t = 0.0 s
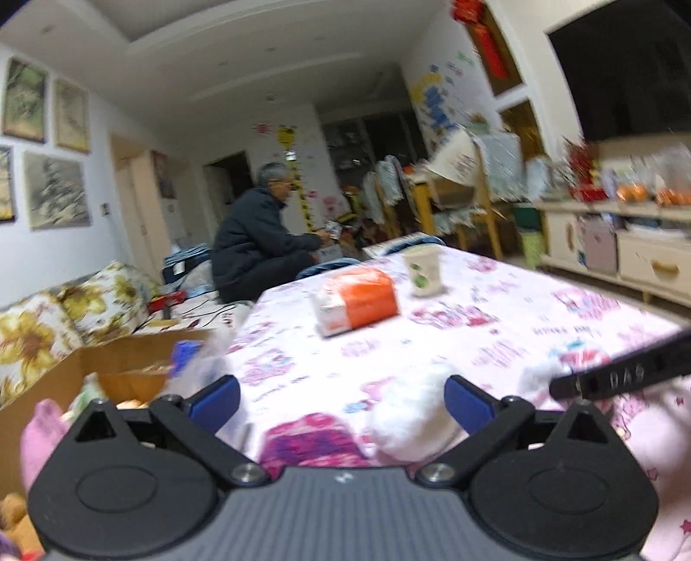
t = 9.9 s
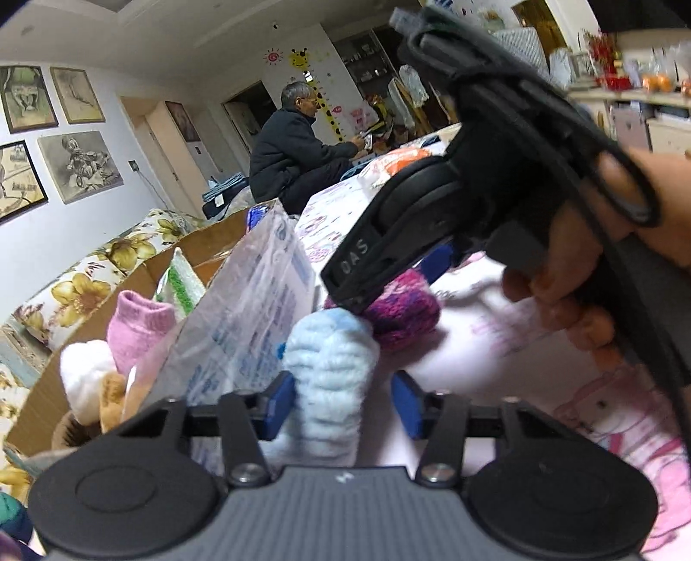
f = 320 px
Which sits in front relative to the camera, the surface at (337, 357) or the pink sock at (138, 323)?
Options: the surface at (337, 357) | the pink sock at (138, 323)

the surface at (337, 357)

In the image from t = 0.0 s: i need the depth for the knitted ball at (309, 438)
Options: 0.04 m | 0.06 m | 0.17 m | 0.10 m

0.17 m

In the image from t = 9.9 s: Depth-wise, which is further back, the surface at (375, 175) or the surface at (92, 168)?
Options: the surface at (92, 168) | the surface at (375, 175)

the surface at (92, 168)

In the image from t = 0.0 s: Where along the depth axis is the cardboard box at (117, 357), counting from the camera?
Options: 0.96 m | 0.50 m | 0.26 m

0.26 m

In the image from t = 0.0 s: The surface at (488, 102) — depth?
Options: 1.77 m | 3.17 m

1.77 m

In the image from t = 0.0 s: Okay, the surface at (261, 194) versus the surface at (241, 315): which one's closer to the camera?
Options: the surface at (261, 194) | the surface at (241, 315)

the surface at (241, 315)

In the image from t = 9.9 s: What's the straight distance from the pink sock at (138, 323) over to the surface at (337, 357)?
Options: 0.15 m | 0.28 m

0.15 m

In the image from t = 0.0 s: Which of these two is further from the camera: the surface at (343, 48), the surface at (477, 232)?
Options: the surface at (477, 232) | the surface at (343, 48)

the surface at (343, 48)

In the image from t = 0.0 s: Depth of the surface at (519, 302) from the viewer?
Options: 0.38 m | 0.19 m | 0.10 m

0.38 m

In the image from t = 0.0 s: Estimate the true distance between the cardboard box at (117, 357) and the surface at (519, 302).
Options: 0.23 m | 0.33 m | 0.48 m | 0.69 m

0.48 m

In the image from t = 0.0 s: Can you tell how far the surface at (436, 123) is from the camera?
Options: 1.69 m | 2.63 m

2.63 m

